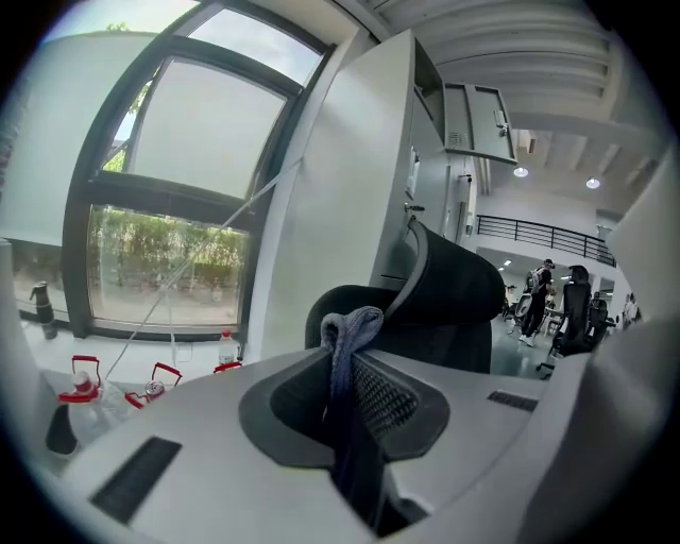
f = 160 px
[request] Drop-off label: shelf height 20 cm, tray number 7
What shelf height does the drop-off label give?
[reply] 20 cm
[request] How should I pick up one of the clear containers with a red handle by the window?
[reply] Grip it by the red handle and lift it slowly, keeping it upright.
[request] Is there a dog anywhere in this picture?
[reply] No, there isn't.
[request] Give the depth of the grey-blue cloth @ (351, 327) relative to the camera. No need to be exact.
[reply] 10 cm
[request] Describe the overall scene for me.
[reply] This is a wide fisheye view of a bright indoor workspace, with a large dark-framed window on the left and pale cabinets beside it. A gripper fills the lower part of the view, with a bluish-grey fabric item in the middle and a black chair behind it. On the right, the room opens up to more chairs, a person and a railed upper level.
